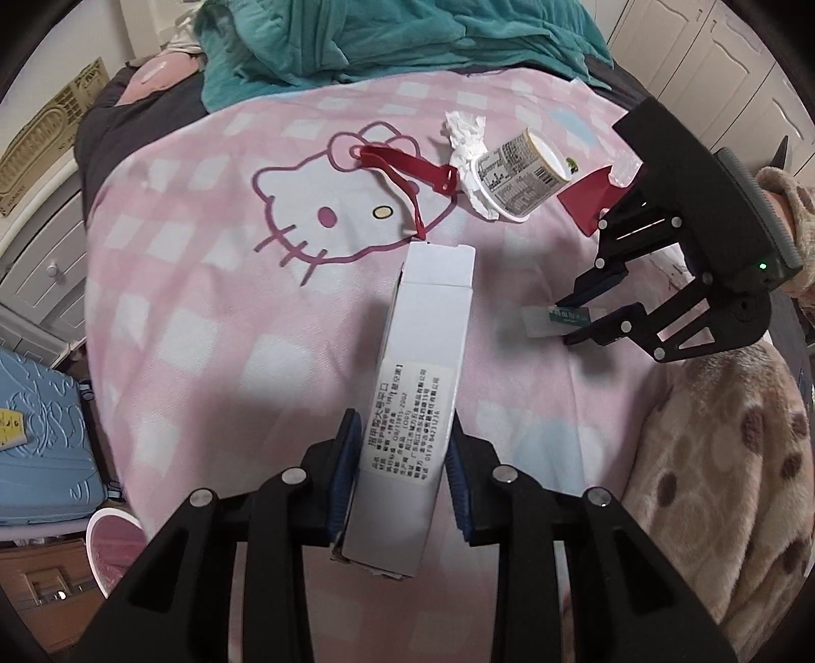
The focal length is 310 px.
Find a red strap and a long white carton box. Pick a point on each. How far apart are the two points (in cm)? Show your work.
Red strap: at (416, 168), depth: about 22.3 cm
Long white carton box: at (422, 387), depth: about 10.6 cm
Difference in the image plane: about 15.4 cm
Depth difference = 22.3 - 10.6 = 11.7 cm
Total distance = sqrt(difference in the image plane^2 + depth difference^2) = sqrt(15.4^2 + 11.7^2) = 19.3 cm
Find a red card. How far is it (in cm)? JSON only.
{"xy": [585, 196], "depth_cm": 25.4}
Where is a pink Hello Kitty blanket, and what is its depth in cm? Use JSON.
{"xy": [203, 316], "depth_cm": 17.2}
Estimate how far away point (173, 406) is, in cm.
15.3
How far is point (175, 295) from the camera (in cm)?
17.4
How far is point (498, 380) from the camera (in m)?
0.185
